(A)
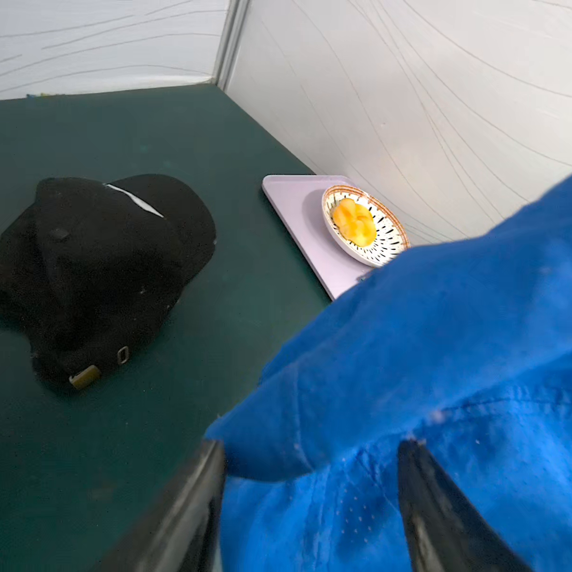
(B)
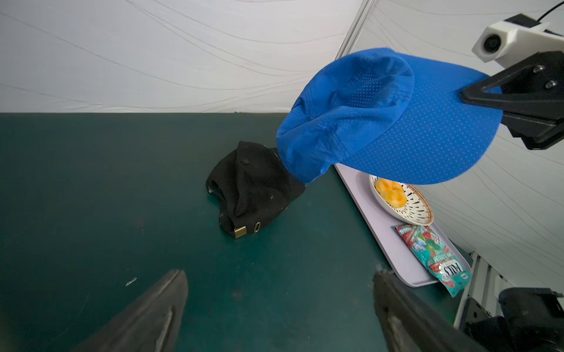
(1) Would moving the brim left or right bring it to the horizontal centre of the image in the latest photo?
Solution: left
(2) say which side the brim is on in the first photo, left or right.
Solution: left
